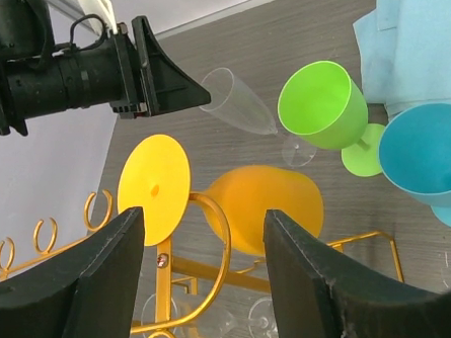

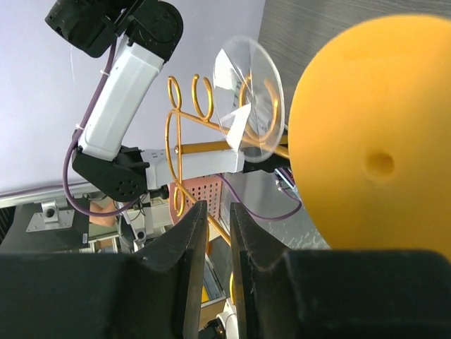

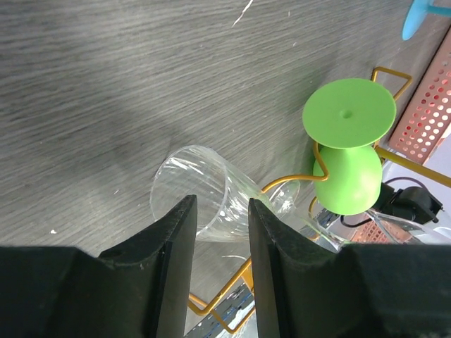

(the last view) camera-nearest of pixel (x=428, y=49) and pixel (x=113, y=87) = Pixel (x=113, y=87)
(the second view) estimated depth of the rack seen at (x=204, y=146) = 29.9 centimeters
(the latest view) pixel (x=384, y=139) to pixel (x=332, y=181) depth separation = 27.5 centimeters
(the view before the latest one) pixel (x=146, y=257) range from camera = 7.3 centimeters
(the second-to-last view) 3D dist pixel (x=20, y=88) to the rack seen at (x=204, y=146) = 54.6 centimeters
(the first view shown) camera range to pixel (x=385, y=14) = 55.5 centimeters
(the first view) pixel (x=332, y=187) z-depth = 55.9 centimeters
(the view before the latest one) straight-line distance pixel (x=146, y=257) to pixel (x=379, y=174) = 6.8 centimeters
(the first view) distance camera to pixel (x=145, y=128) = 87.6 centimeters
